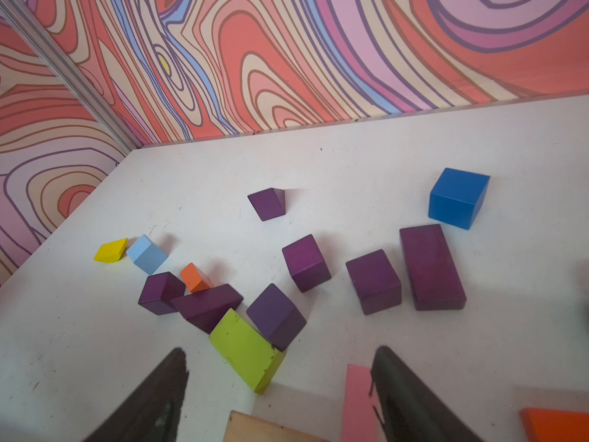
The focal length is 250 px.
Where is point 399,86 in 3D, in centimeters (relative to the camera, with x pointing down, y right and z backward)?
(-16.7, 13.8, -33.9)

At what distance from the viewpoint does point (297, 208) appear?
28.9cm

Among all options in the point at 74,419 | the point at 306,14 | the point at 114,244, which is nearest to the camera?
the point at 74,419

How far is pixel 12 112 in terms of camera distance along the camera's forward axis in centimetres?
45.8

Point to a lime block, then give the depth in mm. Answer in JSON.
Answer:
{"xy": [246, 350], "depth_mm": 192}

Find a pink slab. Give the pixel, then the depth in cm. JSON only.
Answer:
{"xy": [358, 401], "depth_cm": 14.0}

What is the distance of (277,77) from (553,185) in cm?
34.6

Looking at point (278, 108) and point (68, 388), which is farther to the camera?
point (278, 108)

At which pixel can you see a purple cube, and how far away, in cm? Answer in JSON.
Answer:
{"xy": [276, 315], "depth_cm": 18.5}

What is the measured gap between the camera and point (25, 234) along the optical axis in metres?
0.489

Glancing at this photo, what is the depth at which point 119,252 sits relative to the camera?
0.334 metres

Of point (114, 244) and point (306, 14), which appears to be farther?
point (114, 244)

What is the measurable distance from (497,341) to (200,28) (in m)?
0.489

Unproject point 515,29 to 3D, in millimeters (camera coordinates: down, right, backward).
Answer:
(-180, 222, -264)

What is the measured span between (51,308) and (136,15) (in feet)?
1.472

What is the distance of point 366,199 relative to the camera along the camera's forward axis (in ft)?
0.868

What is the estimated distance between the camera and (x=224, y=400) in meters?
0.189

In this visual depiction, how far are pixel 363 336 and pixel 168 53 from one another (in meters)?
0.509

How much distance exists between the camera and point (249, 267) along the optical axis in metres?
0.261

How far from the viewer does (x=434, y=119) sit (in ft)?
0.991
